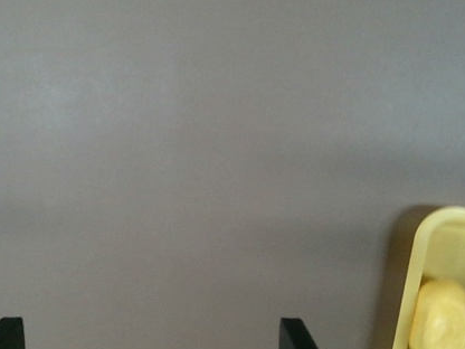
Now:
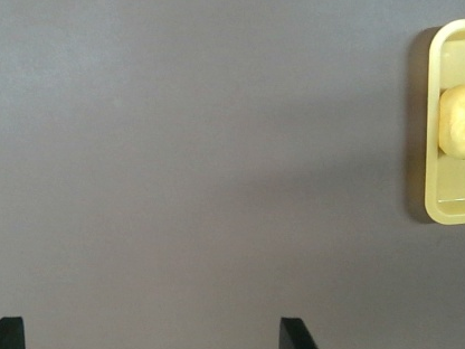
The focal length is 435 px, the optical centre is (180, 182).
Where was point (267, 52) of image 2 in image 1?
[228, 188]
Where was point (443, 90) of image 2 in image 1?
[425, 279]
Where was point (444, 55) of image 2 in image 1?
[434, 239]
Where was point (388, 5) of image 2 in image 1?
[377, 168]
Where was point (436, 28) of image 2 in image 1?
[430, 208]
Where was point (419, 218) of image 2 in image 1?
out of view
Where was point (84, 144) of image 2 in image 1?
[4, 241]
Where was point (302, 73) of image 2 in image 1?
[263, 221]
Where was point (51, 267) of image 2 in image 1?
out of view
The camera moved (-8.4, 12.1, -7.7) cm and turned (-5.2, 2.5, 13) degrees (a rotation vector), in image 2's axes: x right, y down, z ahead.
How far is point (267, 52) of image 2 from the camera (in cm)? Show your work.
Match in image 1: (228, 188)
Lens distortion: small
Without the rotation = (228, 188) rotated by (5.2, -2.5, -13) degrees = (205, 140)
Shift in y = 140 - 52 = 88 px
Pixels from centre = 140 - 182 = -42 px
Depth = (focal length * move down - pixels from centre * move ahead) / shift = (435 * 12.1 - (-42) * (-7.7)) / 88 = (5263.5 - 323.4) / 88 = 4940.1 / 88 = 56.1 cm
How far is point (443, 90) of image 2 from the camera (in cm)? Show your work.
Match in image 1: (425, 279)
Lens distortion: small
Without the rotation = (425, 279) rotated by (5.2, -2.5, -13) degrees = (409, 184)
Shift in y = 184 - 90 = 94 px
Pixels from centre = 184 - 182 = 2 px
Depth = (focal length * move down - pixels from centre * move ahead) / shift = (435 * 12.1 - 2 * (-7.7)) / 94 = (5263.5 - (-15.4)) / 94 = 5278.9 / 94 = 56.2 cm
